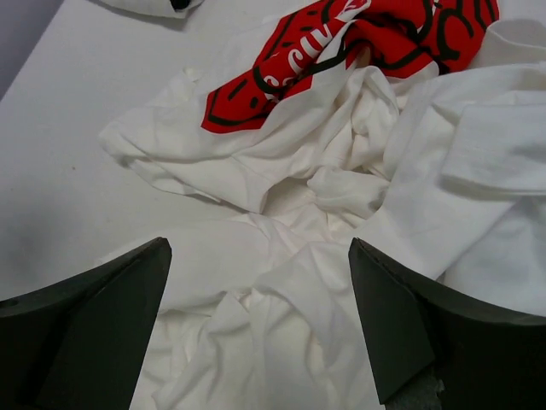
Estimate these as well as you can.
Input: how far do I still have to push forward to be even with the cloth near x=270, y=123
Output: 18.3 centimetres
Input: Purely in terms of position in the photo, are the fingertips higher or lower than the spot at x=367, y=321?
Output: Higher
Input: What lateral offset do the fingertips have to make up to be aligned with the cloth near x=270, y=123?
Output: Right by 0.2 centimetres
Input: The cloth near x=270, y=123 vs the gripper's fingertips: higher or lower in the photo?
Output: Higher
